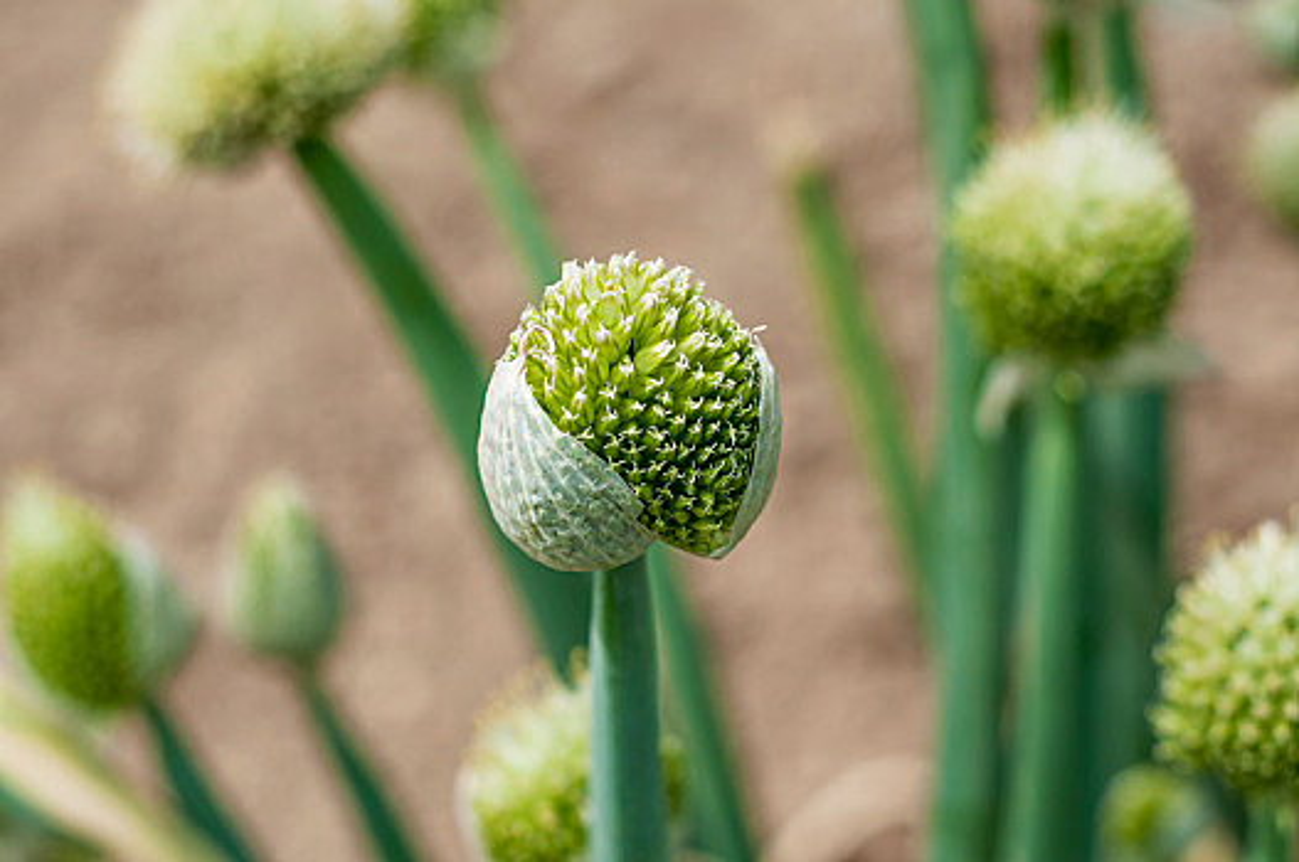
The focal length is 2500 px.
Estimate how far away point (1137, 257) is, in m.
0.37
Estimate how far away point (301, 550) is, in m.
0.44
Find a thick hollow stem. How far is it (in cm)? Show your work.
Pixel: (442, 375)
Endpoints: (319, 139), (575, 646)
Apparent size = √((575 − 319)² + (646 − 139)²) = 568 px
True size ≈ 9.0 cm
Depth = focal length × true size ÷ apparent size = 2500 × 9.0 ÷ 568 = 39.6 cm
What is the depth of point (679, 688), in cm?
47.6
